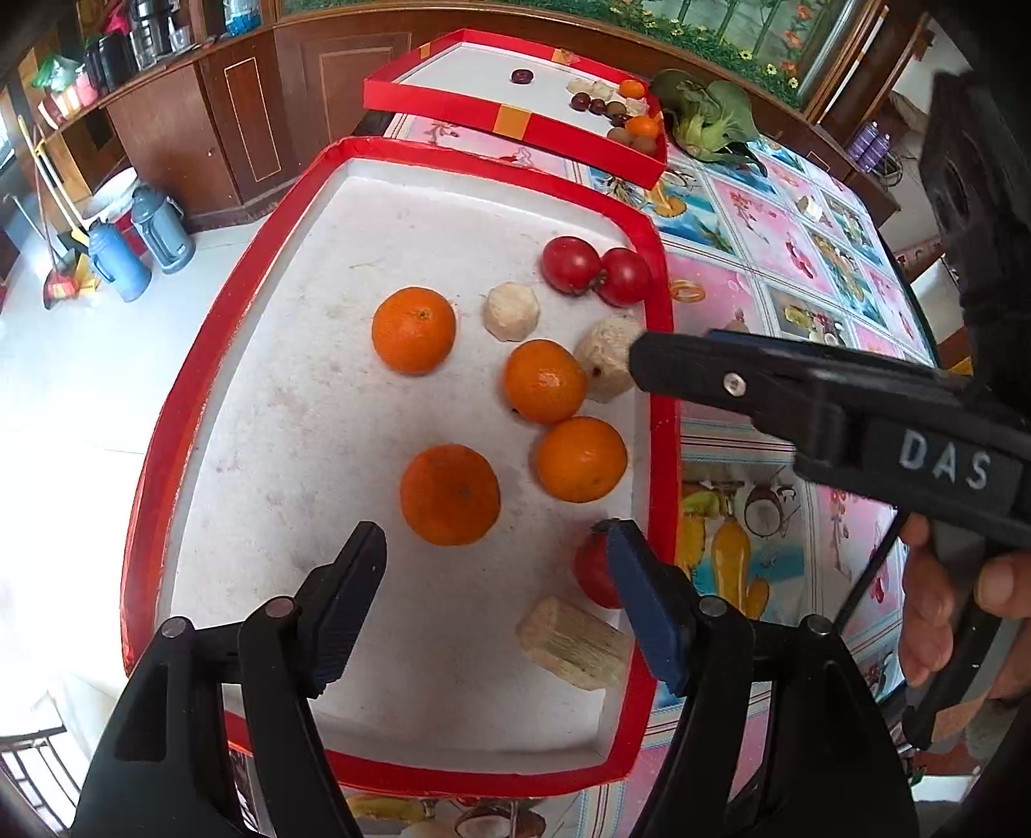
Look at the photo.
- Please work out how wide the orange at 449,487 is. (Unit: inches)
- 1.3 inches
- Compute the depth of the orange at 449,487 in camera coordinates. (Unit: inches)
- 5.1 inches
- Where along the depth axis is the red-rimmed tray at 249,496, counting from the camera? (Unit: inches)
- 5.4 inches
